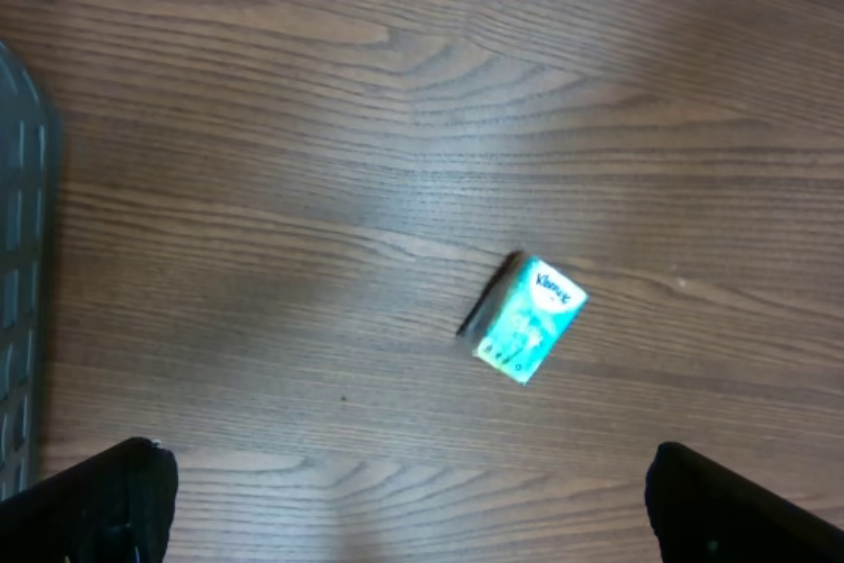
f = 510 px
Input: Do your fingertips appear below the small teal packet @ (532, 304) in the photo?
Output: Yes
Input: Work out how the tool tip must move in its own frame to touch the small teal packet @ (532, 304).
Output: Right by 8.0 cm, then down by 8.2 cm, then forward by 21.4 cm
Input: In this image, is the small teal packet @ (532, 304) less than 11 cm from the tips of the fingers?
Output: No
